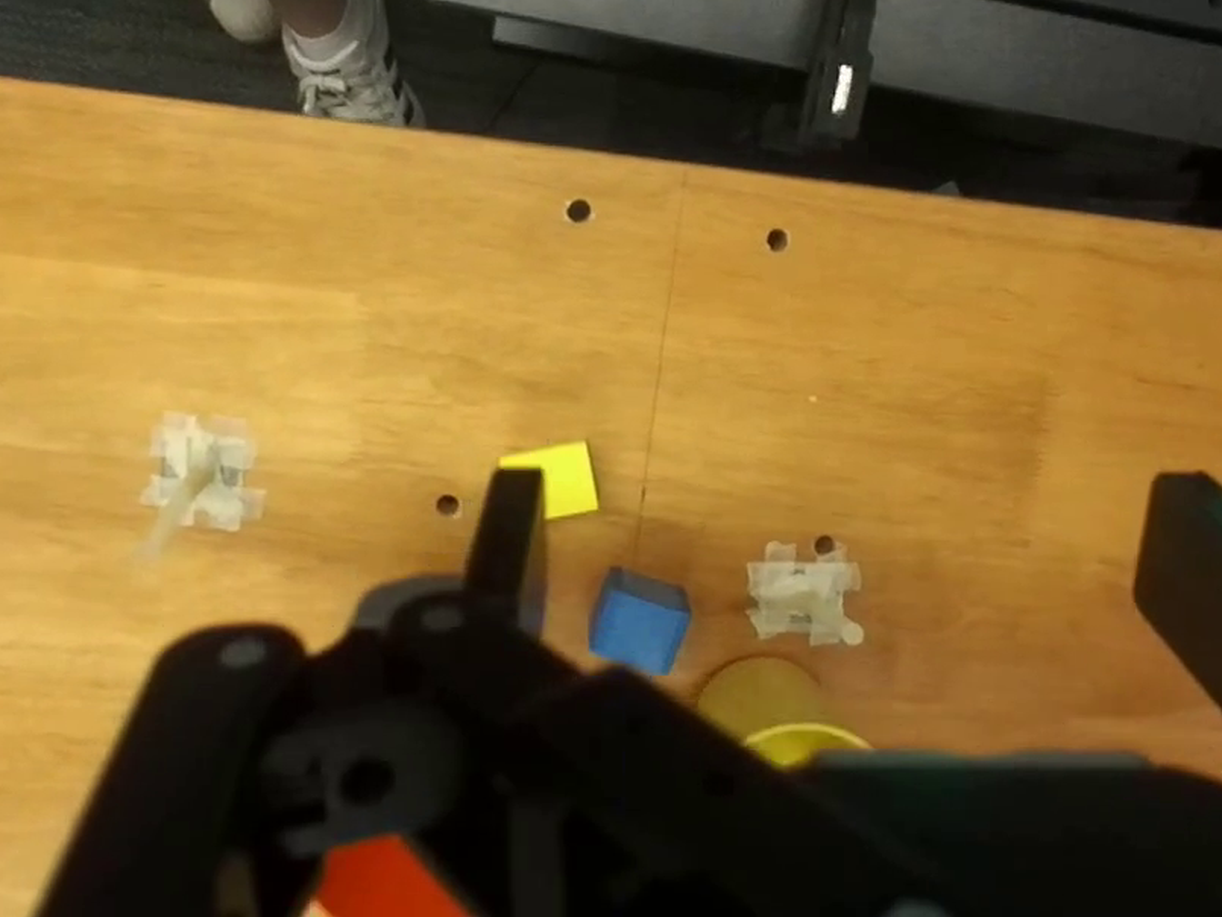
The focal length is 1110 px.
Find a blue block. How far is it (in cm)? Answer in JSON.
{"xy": [642, 612], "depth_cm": 44.7}
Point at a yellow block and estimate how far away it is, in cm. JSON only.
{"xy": [568, 453], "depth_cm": 43.4}
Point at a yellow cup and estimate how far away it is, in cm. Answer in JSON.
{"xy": [764, 693], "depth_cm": 44.6}
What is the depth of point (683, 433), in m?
0.465
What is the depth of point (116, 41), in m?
1.207
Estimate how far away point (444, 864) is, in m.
0.112
